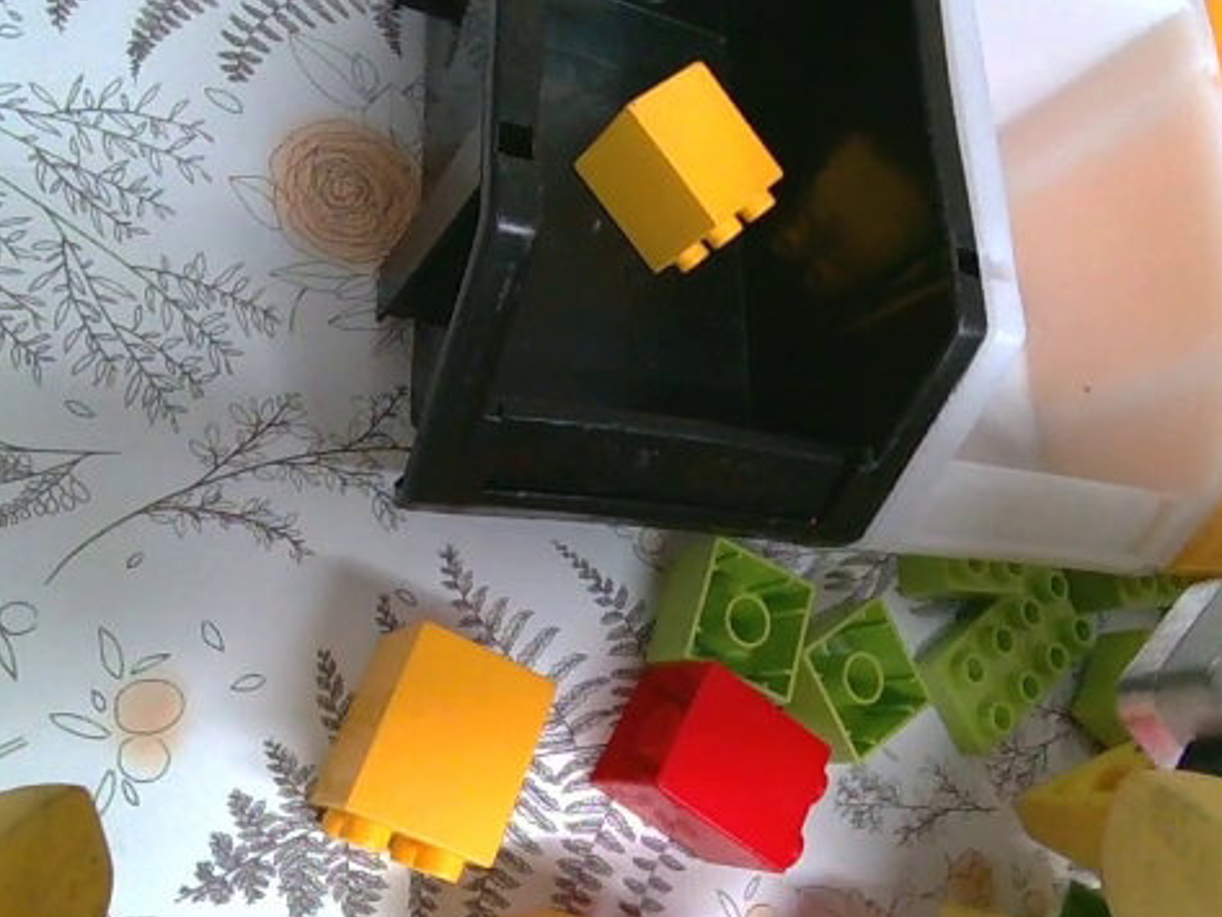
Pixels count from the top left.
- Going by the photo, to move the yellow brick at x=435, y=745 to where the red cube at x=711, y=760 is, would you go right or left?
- right
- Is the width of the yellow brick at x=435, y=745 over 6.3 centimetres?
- no
